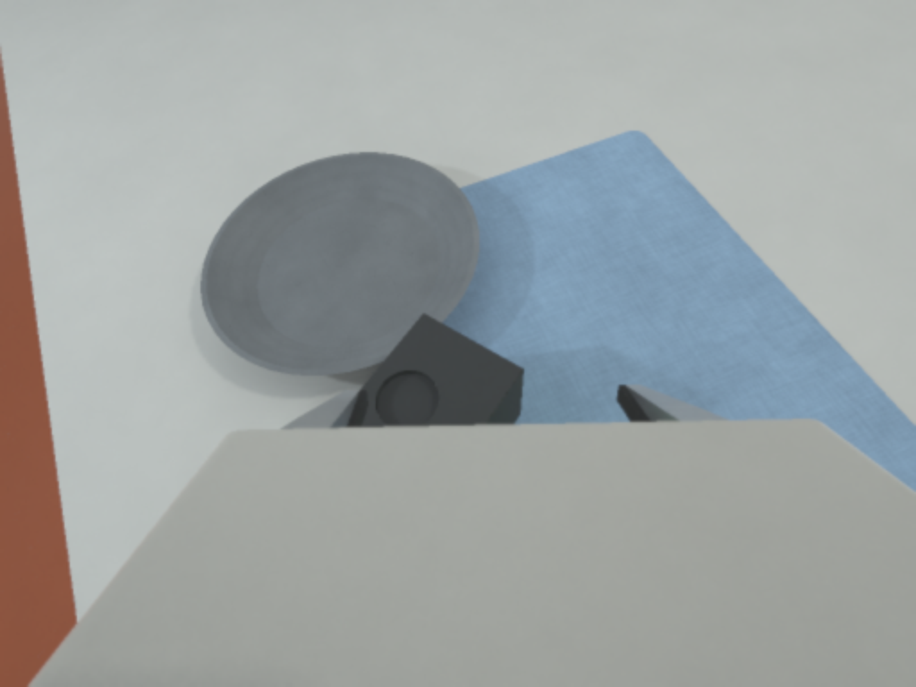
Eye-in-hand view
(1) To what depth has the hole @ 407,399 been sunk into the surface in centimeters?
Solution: 0.4
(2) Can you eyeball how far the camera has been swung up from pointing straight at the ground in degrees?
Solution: 29
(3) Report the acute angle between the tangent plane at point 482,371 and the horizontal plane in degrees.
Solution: 0
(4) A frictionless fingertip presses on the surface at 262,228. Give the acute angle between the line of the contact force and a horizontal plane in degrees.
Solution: 53
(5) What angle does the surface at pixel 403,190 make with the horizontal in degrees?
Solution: 36
